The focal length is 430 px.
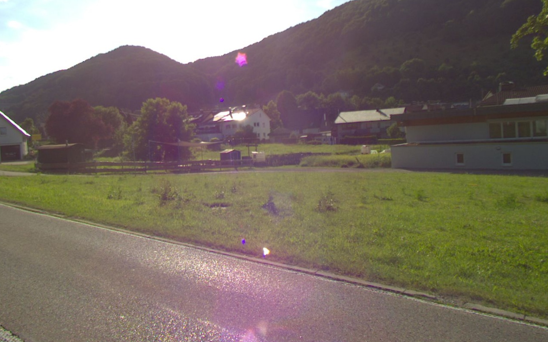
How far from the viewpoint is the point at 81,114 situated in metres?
69.7

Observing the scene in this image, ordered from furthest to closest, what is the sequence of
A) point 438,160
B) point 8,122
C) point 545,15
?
1. point 8,122
2. point 438,160
3. point 545,15

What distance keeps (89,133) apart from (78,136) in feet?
7.35

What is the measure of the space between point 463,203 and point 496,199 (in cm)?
214

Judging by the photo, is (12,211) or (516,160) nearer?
(12,211)

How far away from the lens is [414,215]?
11.0 meters

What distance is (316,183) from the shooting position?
72.7 ft

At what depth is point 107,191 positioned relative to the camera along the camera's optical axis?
17.0 m

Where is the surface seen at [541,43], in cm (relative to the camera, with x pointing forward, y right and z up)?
(893, 519, 245)

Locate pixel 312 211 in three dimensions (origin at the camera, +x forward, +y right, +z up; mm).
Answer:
(11130, 915, -966)

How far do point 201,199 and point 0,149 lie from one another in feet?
203

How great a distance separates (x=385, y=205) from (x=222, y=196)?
5.08 m

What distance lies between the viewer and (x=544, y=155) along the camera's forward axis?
107ft

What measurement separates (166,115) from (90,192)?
46.5 metres

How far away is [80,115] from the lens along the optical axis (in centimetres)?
6943

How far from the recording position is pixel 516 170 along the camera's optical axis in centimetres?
3331

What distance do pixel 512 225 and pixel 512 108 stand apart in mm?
28506

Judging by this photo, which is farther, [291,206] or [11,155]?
[11,155]

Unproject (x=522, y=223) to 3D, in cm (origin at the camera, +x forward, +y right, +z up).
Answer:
(1008, 529, -106)

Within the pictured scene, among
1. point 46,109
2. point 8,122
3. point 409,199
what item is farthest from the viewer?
point 46,109

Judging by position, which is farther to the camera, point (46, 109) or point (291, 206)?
point (46, 109)

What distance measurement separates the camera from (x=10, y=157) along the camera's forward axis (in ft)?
188

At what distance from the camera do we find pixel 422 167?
37899 millimetres
